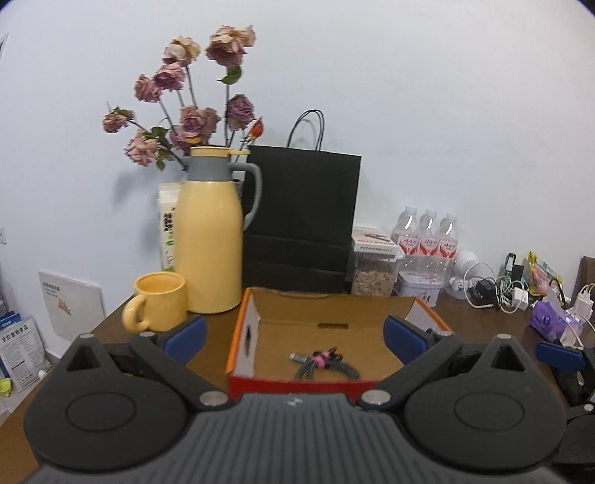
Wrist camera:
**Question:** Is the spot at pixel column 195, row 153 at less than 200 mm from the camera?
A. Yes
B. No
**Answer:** B

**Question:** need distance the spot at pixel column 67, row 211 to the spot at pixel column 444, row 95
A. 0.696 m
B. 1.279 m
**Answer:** B

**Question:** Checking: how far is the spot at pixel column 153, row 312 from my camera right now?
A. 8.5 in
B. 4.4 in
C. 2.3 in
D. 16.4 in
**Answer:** D

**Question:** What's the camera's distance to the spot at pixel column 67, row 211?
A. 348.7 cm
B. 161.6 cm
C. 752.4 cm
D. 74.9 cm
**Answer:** D

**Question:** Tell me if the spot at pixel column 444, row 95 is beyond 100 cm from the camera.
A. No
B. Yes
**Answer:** A

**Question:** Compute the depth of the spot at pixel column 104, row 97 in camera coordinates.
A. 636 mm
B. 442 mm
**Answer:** A

